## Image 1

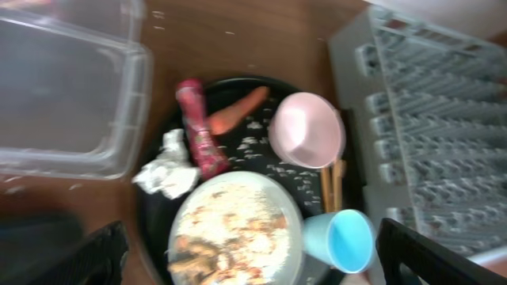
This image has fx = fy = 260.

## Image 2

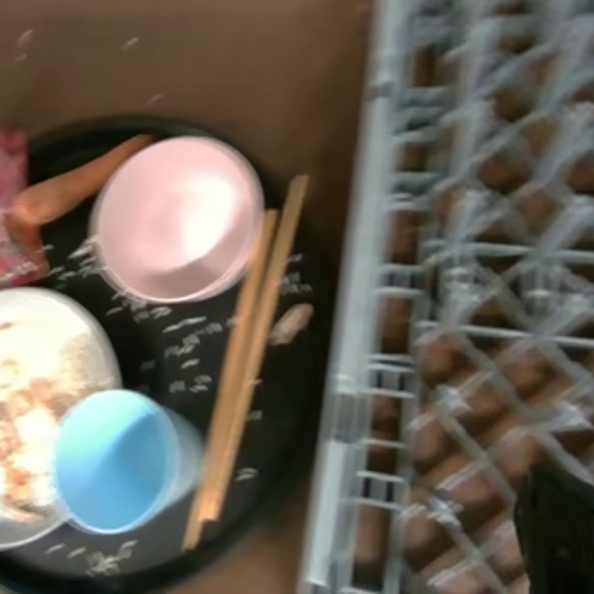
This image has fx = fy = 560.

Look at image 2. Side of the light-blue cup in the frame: left.
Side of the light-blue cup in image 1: right.
